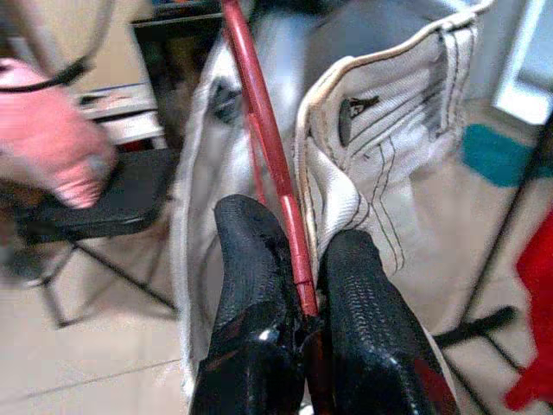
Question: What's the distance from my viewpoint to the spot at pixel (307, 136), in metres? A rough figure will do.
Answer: approx. 0.09 metres

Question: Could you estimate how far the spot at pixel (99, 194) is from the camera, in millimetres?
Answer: approx. 941 millimetres

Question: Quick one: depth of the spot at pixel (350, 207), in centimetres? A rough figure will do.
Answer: approx. 9 centimetres

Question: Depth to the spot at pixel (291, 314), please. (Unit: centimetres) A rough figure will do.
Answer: approx. 6 centimetres

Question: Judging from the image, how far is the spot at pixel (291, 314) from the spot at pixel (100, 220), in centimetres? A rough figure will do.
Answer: approx. 93 centimetres

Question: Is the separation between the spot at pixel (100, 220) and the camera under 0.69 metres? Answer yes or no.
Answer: no

